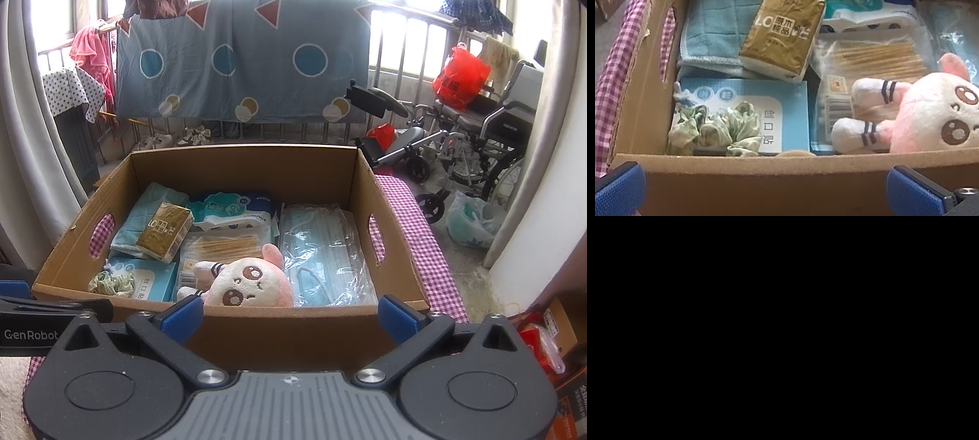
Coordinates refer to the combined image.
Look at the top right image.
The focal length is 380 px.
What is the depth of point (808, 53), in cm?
29.5
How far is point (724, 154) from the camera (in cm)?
24.9
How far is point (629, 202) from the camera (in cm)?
10.9
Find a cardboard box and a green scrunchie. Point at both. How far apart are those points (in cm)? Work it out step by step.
Cardboard box: pixel (766, 191), depth: about 18.1 cm
Green scrunchie: pixel (710, 133), depth: about 24.5 cm
Offset in the image plane: about 4.1 cm
Depth offset = 24.5 - 18.1 = 6.4 cm
Distance = sqrt(offset in the image plane^2 + depth offset^2) = sqrt(4.1^2 + 6.4^2) = 7.6 cm
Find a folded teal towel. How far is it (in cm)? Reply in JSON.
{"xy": [715, 13], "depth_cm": 32.7}
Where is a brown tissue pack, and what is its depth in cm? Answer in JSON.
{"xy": [783, 34], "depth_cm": 29.7}
